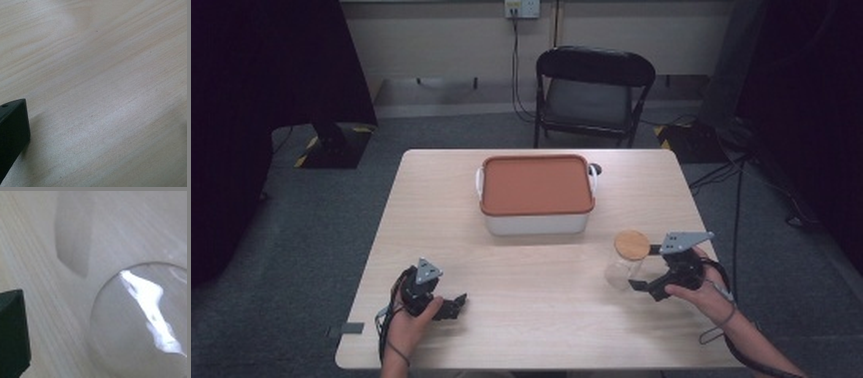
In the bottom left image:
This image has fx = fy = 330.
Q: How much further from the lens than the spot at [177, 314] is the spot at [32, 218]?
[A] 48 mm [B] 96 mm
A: A
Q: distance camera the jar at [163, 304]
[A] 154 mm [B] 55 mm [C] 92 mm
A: A
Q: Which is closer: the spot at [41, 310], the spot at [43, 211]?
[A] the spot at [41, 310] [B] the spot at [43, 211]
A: A
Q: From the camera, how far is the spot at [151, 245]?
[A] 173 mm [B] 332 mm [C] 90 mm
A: A
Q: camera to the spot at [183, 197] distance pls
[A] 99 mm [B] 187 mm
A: B
